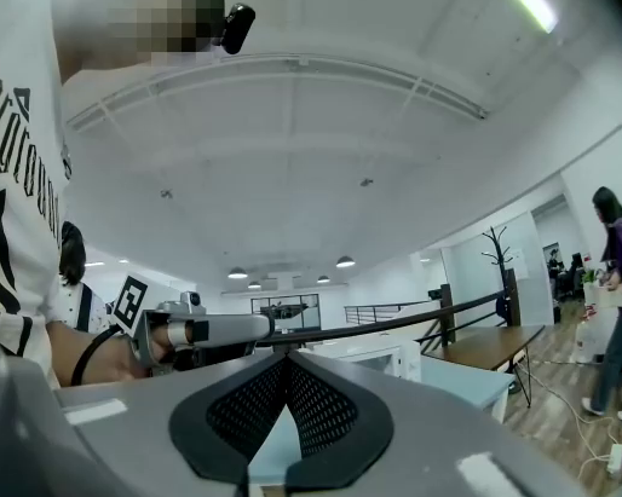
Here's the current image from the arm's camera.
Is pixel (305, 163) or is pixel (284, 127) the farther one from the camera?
pixel (305, 163)

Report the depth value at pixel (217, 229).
4.60 m

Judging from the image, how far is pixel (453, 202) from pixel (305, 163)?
2.81 m

